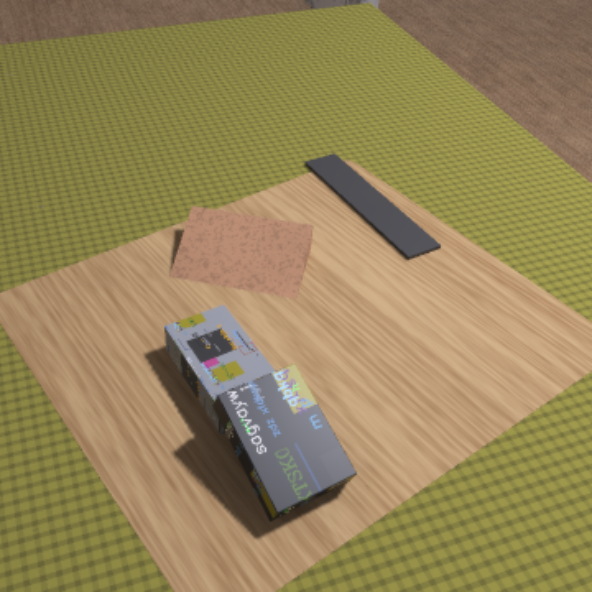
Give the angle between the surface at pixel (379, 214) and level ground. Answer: Approximately 1 deg.
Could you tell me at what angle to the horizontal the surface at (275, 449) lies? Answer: Approximately 20 deg.
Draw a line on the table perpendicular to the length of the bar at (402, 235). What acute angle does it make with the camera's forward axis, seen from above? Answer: Approximately 59 deg.
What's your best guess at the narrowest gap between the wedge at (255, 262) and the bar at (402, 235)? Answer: Approximately 5.8 centimeters.
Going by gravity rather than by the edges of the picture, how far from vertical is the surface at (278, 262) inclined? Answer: Approximately 70 deg.
